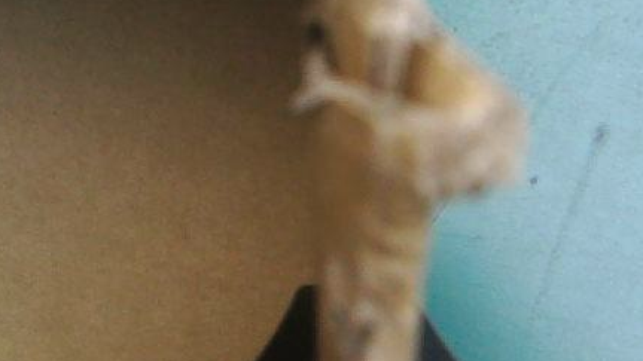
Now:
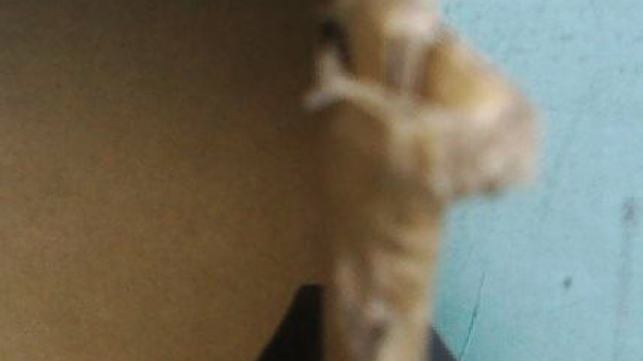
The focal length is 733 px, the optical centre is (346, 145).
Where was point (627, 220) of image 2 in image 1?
[596, 141]
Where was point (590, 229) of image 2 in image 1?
[563, 142]
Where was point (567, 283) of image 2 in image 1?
[533, 180]
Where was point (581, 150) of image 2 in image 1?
[572, 79]
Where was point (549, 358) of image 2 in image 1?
[504, 235]
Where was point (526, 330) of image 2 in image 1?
[490, 210]
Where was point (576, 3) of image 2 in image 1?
out of view
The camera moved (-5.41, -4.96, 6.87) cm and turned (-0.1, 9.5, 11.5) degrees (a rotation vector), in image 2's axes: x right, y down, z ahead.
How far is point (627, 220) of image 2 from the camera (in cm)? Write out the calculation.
Same point in image 1: (596, 141)
Lens distortion: small
Corrected for the turn = (596, 141) rotated by (0.1, -9.5, -11.5) degrees = (462, 104)
Disparity in x = 462 - 627 = -165 px
Pixels from centre = 462 - 346 = 116 px
Depth = (focal length × move right - pixels from centre × move ahead) / disparity = (733 × (-5.41) - 116 × 6.87) / (-165) = (-3965.53 - 796.92) / (-165) = -4762.45 / (-165) = 28.9 cm
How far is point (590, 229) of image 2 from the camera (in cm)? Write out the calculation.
Same point in image 1: (563, 142)
Lens distortion: small
Corrected for the turn = (563, 142) rotated by (0.1, -9.5, -11.5) degrees = (432, 111)
Disparity in x = 432 - 590 = -158 px
Pixels from centre = 432 - 346 = 86 px
Depth = (focal length × move right - pixels from centre × move ahead) / disparity = (733 × (-5.41) - 86 × 6.87) / (-158) = (-3965.53 - 590.82) / (-158) = -4556.35 / (-158) = 28.8 cm
